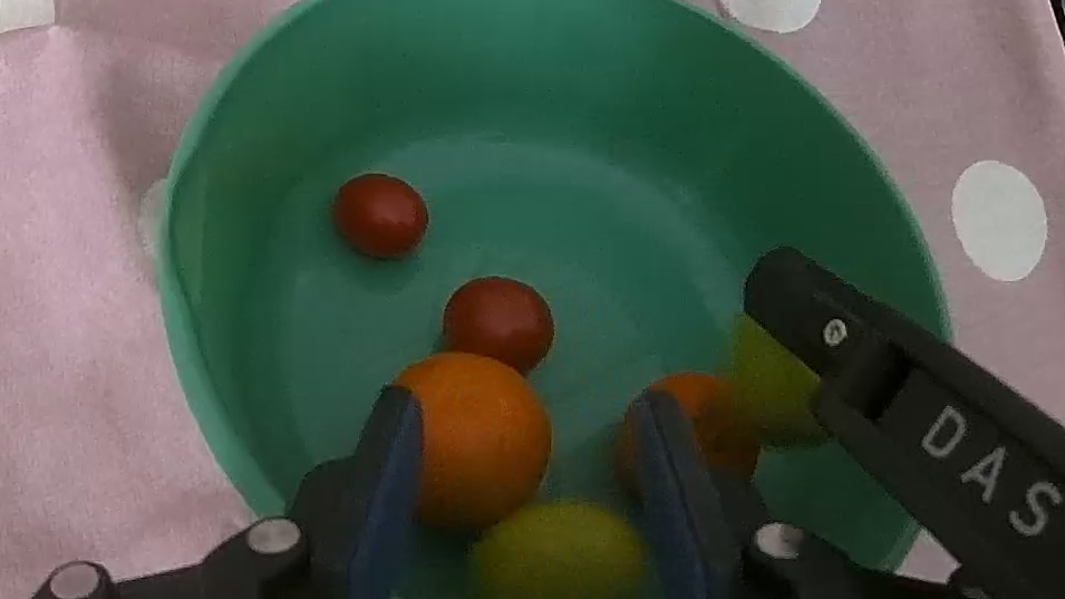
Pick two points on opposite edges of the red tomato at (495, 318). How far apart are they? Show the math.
Physical size ≈ 3.1 cm
Opposite edges: (447, 303), (552, 337)
Size in the image = √((552 − 447)² + (337 − 303)²) = 110 px
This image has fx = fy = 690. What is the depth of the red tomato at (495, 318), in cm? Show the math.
Distance = focal length × physical size / size in the image = 690 × 3.1 / 110 = 19.4 cm
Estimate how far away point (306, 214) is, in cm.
20.0
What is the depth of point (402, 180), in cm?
21.4
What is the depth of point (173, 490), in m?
0.138
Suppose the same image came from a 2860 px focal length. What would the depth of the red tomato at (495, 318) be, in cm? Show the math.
Distance = focal length × physical size / size in the image = 2860 × 3.1 / 110 = 80.6 cm
